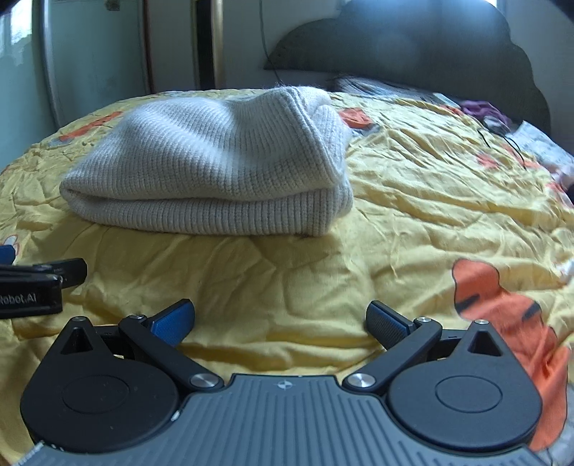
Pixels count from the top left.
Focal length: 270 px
How much farther than point 463,127 is point 355,17 from the camera, in millimetres? Tell me briefly.
About 498 mm.
Find which of point 166,359 and point 66,193 lies farther from the camera. Answer in a sentence.
That would be point 66,193.
What's the depth to the wrinkled yellow sheet seen at 413,201, in millimetres? Tell me briefly.
Approximately 223 mm.
Relative to the camera, is point 122,62 nearer than point 210,178? Reply YES or NO.
NO
What's the distance from my viewpoint to point 244,196, in millimetres? Tell me briefly.
Around 170 mm.
distance the wrinkled yellow sheet seen at 413,201 and point 122,62
(in millimetres) Answer in a sentence.
My estimate is 1575 mm.
Distance of point 463,127 relative to point 210,178, in millimetres? Answer in a sentence.
I get 665 mm.
